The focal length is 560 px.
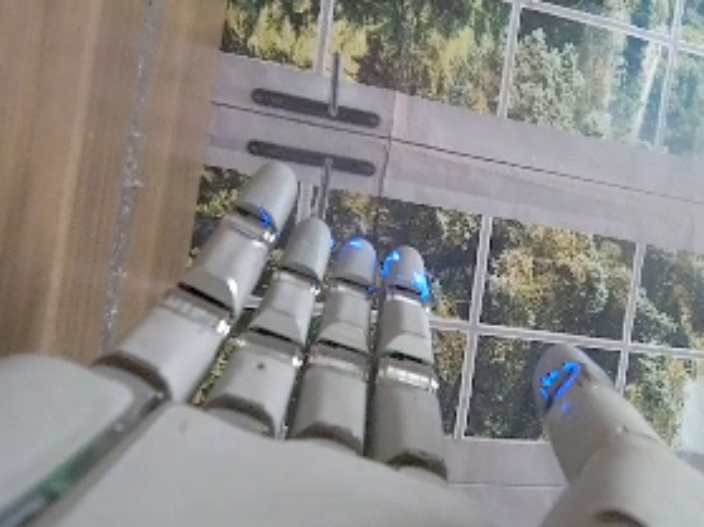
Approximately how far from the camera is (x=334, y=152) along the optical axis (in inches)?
22.87

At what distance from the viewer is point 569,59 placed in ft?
2.010

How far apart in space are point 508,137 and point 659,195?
0.654 feet

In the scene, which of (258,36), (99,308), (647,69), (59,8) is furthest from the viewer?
(647,69)

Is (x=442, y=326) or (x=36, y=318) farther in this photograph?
(x=442, y=326)

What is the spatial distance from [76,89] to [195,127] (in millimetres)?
274

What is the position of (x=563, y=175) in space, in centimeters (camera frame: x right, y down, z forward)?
(24.0, -9.0, 61.6)

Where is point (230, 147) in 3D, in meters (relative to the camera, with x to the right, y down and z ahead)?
(-0.111, -0.100, 0.567)

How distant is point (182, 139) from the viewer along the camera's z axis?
44.4 cm

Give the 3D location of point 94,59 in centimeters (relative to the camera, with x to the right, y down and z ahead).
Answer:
(-9.5, -7.0, 23.3)

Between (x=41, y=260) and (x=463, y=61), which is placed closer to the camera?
(x=41, y=260)

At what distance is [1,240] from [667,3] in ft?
2.282

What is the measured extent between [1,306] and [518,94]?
1.781 ft

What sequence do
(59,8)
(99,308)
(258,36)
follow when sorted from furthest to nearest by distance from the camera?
(258,36) → (99,308) → (59,8)

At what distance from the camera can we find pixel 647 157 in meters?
0.629

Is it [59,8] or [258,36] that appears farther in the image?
[258,36]

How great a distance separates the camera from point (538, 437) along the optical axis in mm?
620

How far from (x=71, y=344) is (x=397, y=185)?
393 mm

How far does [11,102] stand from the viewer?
0.560ft

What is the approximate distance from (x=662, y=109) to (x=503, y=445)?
15.81 inches

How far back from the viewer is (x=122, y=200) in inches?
11.70

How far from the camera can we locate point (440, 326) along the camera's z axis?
601mm

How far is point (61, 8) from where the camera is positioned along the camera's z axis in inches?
7.72
